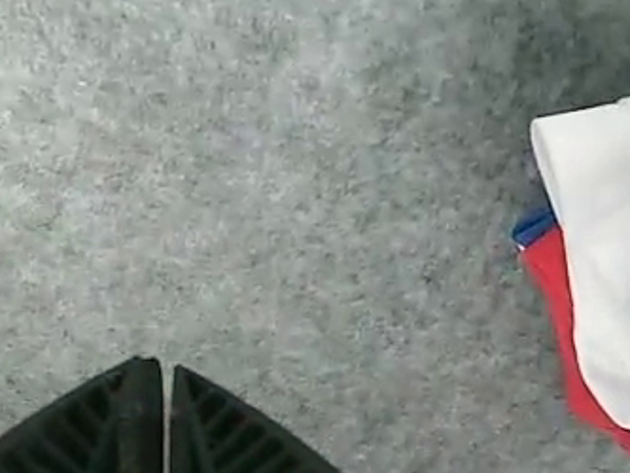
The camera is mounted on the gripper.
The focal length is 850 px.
From the camera, how far is the spot at (280,123)?
=> Looks like 21.5 centimeters.
how far away is the spot at (106,212) from the camera in this shot
=> Its depth is about 21.8 centimeters.
Camera distance of the spot at (577,105)?
=> It's roughly 22.1 centimeters from the lens.
When you look at this photo, can you tell me which of the two, the spot at (282,171) or the spot at (627,201), is positioned farther away from the camera that took it?
=> I'd go with the spot at (282,171).
Estimate the real-world distance between the spot at (577,105) and the spot at (282,171).
=> Around 7.5 centimeters.
How much distance separates the camera from the spot at (439,269)?
=> 23.4 centimeters or so.
How far does the spot at (627,201) sit from the spot at (106,212)?
=> That's roughly 12.3 centimeters.
